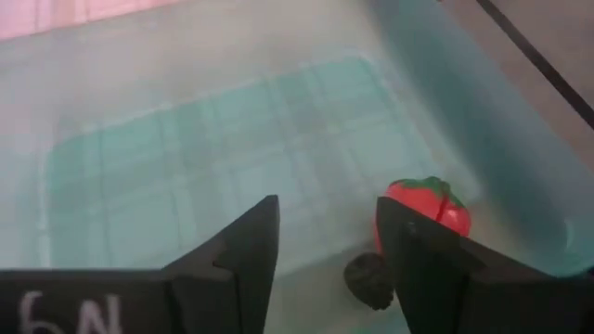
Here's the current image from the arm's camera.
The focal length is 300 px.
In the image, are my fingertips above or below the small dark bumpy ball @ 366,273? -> Above.
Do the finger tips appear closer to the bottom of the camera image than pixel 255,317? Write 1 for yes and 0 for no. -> 0.
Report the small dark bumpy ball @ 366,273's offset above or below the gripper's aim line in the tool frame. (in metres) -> Down: 0.050 metres.
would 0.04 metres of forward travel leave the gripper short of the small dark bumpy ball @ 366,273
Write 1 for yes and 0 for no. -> 0
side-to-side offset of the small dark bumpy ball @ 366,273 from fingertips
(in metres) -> Right: 0.025 metres.
